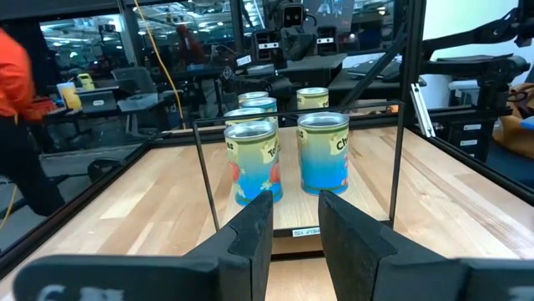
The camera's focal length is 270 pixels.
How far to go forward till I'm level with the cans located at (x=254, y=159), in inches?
8.3

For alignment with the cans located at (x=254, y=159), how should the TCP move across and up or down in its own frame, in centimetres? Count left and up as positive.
2.9, -6.4

